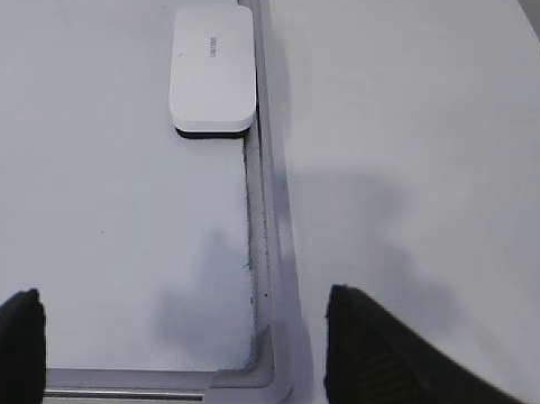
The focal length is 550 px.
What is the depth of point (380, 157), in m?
0.40
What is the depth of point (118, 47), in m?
0.46
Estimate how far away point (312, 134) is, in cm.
41.2
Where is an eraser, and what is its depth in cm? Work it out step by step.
Location: (212, 65)
Endpoints: (171, 70), (255, 70)
Span in pixels = 255 − 171 = 84 px
Real span ≈ 6.1 cm
Depth = focal length × real span ÷ span in pixels = 550 × 6.1 ÷ 84 = 39.9 cm
